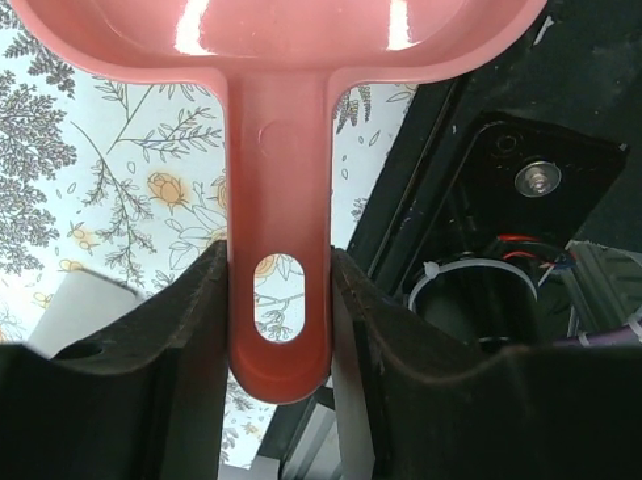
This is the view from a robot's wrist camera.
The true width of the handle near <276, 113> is 2.5 cm.
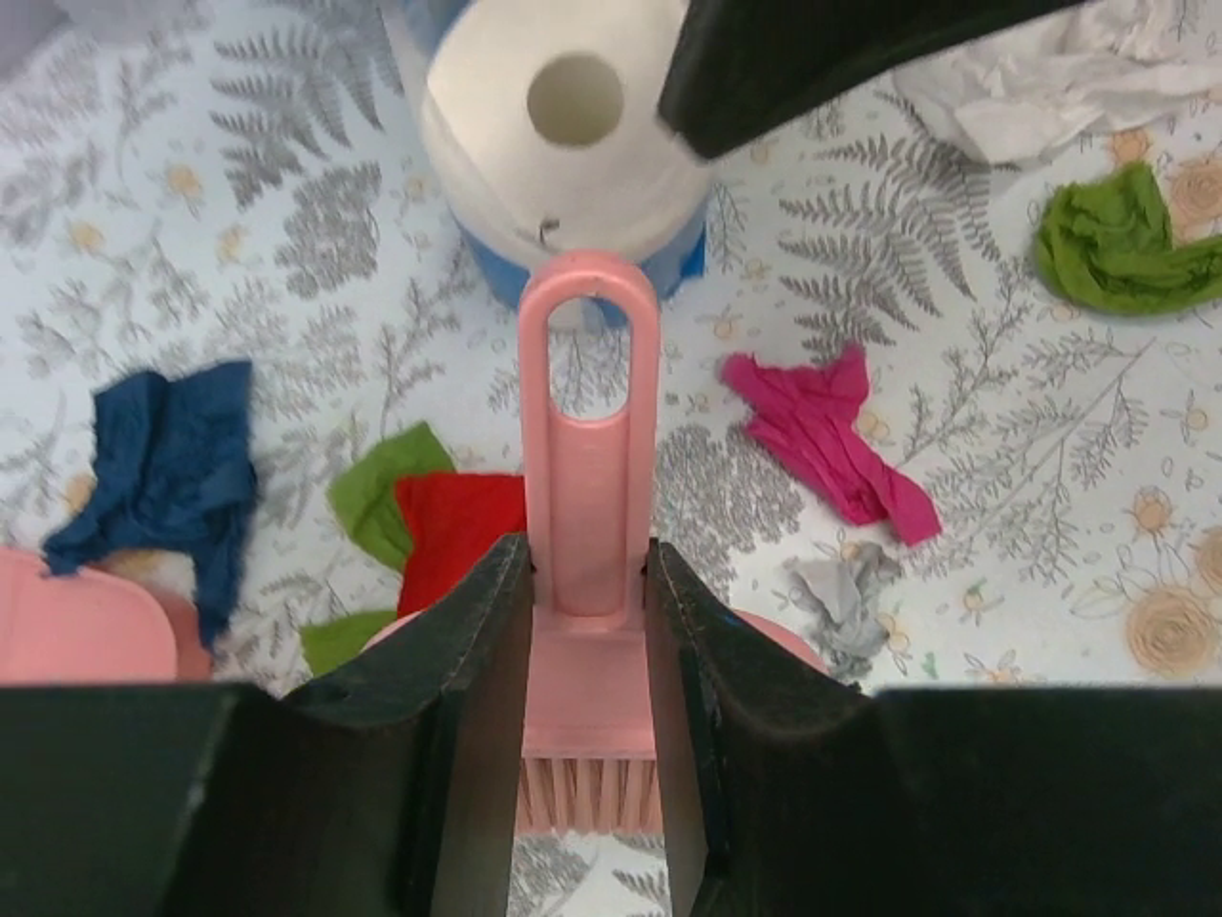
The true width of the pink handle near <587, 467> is 2.1 cm.
